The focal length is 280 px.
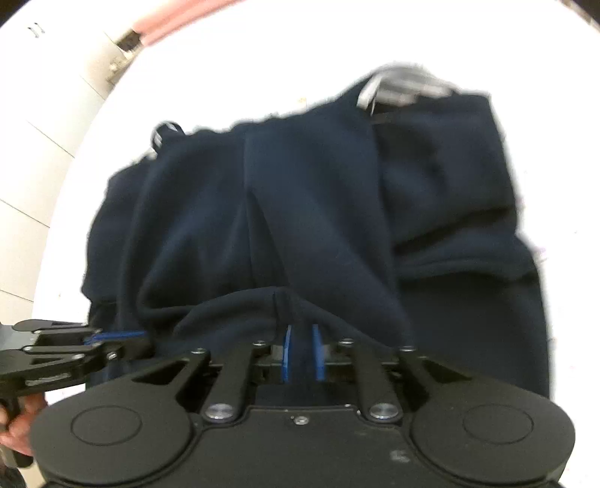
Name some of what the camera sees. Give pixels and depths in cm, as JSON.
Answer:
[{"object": "white bed", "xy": [232, 63], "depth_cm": 47.6}]

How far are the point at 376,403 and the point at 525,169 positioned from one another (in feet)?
0.933

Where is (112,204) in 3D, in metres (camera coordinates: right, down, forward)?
(-0.237, -0.073, 0.279)

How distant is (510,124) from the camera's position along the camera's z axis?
0.232m

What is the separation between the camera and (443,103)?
214mm

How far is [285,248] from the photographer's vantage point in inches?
6.77

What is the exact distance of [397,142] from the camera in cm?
21.5

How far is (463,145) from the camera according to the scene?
189mm

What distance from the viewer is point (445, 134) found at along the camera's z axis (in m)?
0.197

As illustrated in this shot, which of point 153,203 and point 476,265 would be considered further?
point 153,203

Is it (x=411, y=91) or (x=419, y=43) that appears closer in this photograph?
(x=411, y=91)

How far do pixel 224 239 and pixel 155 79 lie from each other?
2.345 ft

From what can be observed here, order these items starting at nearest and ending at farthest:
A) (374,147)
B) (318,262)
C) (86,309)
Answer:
(318,262)
(374,147)
(86,309)

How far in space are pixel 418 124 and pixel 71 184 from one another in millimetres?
808

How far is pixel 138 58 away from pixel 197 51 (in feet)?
1.690

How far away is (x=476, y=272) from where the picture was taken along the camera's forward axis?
17.2 centimetres

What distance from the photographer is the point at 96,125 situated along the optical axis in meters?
0.625

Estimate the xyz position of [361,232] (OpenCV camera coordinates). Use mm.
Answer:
(40, -21, 193)
